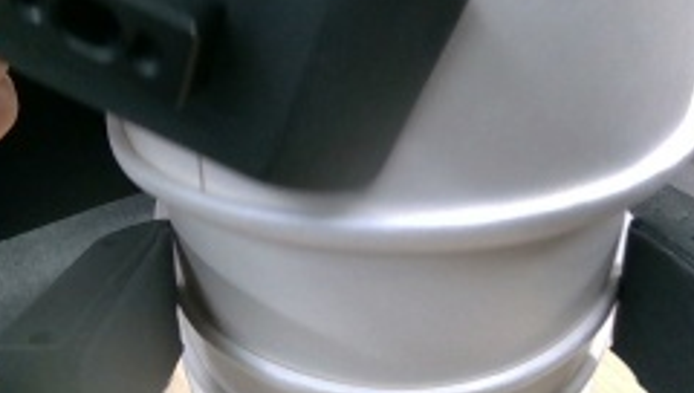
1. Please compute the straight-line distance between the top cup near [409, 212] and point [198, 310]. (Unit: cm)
3.8
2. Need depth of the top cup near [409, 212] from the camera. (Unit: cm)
6.1
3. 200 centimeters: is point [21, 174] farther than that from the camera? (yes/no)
No
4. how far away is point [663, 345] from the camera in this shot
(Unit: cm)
8.5
